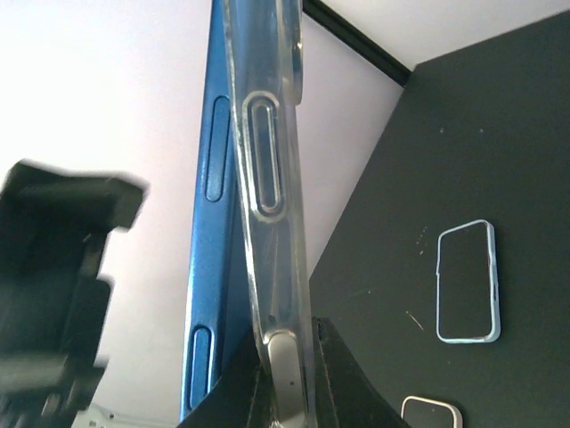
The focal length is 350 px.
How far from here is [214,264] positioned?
72mm

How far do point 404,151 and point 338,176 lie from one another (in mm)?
173

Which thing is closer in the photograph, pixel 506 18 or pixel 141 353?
pixel 506 18

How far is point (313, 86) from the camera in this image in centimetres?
77.3

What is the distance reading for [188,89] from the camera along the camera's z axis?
701mm

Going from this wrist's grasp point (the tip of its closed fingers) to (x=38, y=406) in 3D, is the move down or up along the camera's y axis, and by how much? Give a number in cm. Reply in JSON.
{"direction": "down", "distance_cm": 5.6}

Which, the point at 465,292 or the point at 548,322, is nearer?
the point at 548,322

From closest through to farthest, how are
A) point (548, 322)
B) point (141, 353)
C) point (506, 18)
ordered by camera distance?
point (548, 322), point (506, 18), point (141, 353)

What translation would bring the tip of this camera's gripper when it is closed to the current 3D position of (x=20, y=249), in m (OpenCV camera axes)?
(-0.134, -0.016, 0.078)

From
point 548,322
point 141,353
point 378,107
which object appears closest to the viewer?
point 548,322

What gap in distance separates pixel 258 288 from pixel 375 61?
33.45 inches

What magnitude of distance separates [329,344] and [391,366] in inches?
18.30

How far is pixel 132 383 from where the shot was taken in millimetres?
774

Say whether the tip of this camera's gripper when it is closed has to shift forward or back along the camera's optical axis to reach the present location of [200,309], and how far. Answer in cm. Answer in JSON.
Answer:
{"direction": "back", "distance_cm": 2.3}

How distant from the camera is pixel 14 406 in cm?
15.8

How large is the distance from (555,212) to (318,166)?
1.583ft

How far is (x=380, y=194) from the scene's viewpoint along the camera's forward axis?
2.244 feet

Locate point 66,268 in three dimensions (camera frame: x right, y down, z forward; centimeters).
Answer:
(-11.9, 3.0, 19.2)

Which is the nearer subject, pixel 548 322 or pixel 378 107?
pixel 548 322

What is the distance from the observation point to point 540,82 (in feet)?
1.535

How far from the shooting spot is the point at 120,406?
767 millimetres

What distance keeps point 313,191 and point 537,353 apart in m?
0.530

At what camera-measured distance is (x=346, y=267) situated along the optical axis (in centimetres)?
68.4

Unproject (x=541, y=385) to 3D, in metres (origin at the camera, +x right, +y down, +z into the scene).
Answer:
(0.243, 0.159, 0.322)

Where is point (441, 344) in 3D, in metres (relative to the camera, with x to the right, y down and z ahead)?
(0.199, 0.161, 0.430)

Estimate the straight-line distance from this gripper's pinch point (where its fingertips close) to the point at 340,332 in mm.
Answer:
553

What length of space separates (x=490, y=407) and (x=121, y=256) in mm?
663
